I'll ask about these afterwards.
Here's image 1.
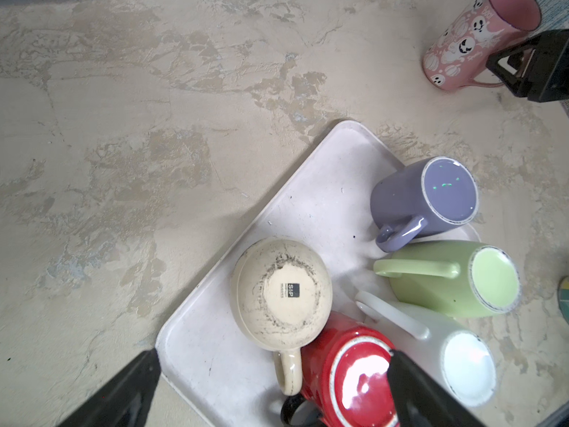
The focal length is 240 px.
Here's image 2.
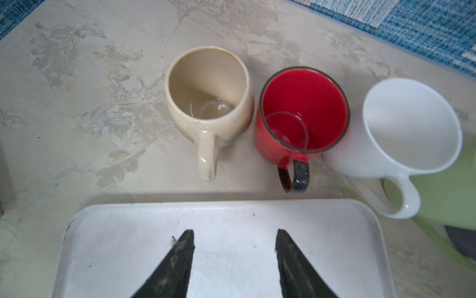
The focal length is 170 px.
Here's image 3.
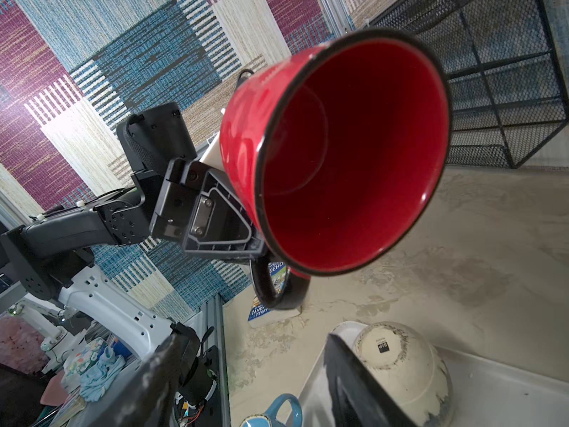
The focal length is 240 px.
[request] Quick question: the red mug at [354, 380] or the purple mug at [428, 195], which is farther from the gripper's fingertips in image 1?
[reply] the purple mug
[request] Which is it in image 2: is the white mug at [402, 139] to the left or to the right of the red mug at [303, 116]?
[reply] right
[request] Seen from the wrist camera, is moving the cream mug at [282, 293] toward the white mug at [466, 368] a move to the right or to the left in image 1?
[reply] right
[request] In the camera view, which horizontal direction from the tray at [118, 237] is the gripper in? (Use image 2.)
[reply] right
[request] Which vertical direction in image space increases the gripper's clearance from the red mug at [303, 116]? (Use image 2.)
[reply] down
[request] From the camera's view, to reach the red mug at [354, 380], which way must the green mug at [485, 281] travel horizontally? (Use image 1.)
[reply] left
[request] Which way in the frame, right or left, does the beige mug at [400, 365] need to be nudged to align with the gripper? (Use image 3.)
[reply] left
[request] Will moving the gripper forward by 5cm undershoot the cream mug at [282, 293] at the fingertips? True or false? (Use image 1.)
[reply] true
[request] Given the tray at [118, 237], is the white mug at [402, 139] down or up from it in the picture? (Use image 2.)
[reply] up
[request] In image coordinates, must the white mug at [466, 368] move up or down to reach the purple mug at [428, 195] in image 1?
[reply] up
